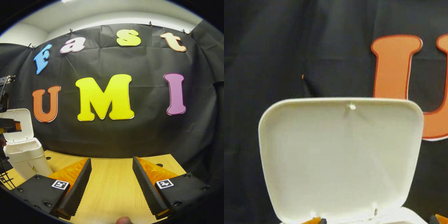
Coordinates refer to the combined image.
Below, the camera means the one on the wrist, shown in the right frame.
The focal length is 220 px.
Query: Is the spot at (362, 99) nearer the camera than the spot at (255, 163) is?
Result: Yes
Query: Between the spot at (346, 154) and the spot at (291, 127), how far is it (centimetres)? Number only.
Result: 7.2
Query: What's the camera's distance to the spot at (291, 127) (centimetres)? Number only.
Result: 20.2
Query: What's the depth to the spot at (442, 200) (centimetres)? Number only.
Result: 43.3
